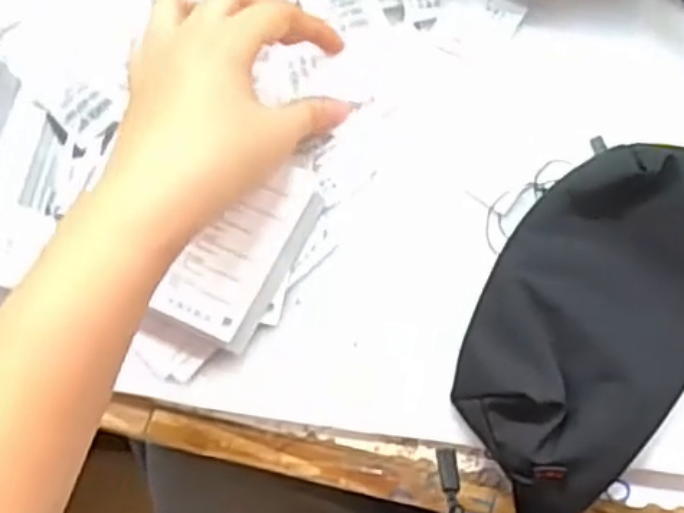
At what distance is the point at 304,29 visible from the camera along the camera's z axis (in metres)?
0.438

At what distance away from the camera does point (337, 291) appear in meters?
0.430

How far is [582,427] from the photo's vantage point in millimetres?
347

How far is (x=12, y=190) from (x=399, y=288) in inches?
7.87

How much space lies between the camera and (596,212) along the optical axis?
14.22 inches

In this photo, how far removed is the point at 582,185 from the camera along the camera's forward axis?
371 millimetres

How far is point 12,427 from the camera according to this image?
318 mm

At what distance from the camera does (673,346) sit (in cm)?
34.3

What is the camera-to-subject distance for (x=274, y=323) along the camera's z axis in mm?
431

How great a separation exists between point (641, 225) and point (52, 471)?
25.2 centimetres

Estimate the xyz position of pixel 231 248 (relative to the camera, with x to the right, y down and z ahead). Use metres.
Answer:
(-0.048, -0.003, 0.425)

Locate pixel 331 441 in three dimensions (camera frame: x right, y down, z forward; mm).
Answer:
(-2, 92, 411)

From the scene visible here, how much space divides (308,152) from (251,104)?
0.059m

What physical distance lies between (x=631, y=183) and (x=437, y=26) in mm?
159

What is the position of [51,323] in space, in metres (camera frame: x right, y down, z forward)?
(-0.097, 0.025, 0.331)

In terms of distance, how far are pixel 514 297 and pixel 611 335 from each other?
4.8 cm

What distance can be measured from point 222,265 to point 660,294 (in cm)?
21.1

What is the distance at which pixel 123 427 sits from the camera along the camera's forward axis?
0.450 metres
